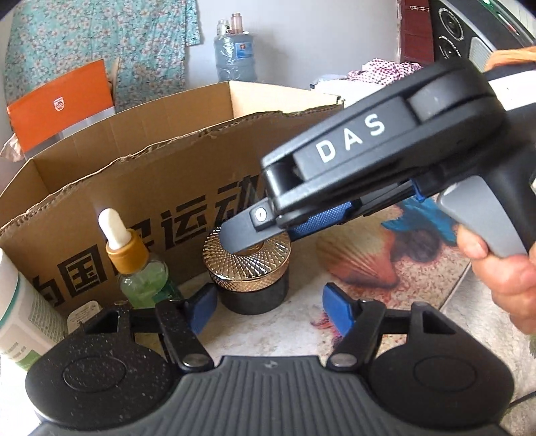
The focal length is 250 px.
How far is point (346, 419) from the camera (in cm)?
3.9
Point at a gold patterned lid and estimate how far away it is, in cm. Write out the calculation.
Pixel: (250, 270)
Opposite edges: (203, 258), (287, 263)
Span in pixels = sqrt((287 - 203)^2 + (263 - 258)^2) = 84 px
Actual span ≈ 5.4 cm
Distance from the camera = focal length * actual span / span in pixels = 250 * 5.4 / 84 = 16.1 cm
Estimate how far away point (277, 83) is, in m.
1.769
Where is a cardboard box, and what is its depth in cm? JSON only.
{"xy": [170, 189], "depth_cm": 14.4}
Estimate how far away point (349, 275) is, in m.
0.197
